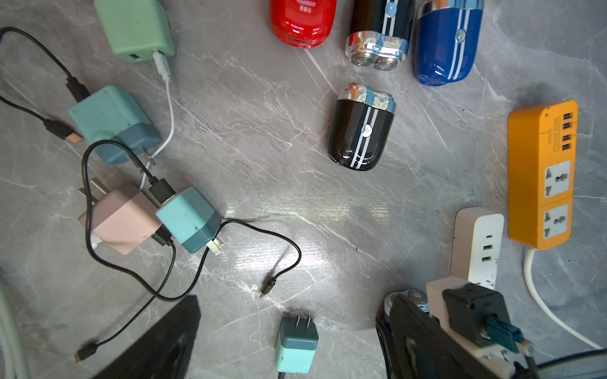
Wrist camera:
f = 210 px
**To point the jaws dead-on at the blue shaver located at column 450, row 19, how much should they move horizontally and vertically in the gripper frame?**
13.5 centimeters to the right / 12.7 centimeters up.

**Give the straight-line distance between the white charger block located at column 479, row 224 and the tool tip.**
25.3 centimeters.

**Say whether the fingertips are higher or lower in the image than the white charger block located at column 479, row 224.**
Lower.

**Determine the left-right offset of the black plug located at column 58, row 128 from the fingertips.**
19.7 centimeters to the left.

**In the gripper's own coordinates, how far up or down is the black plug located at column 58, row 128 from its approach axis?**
4.9 centimeters up.

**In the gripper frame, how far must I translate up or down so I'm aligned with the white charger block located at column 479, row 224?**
5.6 centimeters down.

